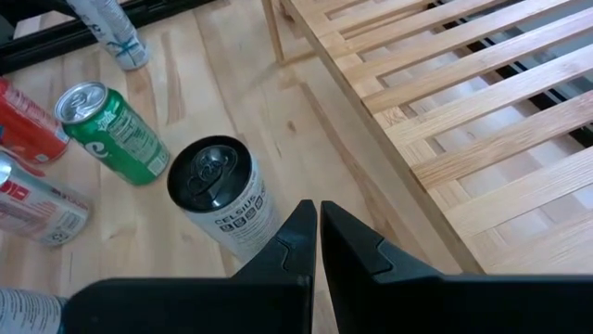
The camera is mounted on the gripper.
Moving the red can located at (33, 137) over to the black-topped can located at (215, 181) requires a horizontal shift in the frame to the right.
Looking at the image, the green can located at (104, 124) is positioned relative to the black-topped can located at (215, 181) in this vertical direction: up.
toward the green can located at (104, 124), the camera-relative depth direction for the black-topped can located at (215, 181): farther
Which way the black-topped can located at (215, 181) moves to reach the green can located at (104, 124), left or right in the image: left.
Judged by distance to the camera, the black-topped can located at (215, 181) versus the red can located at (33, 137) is closer.
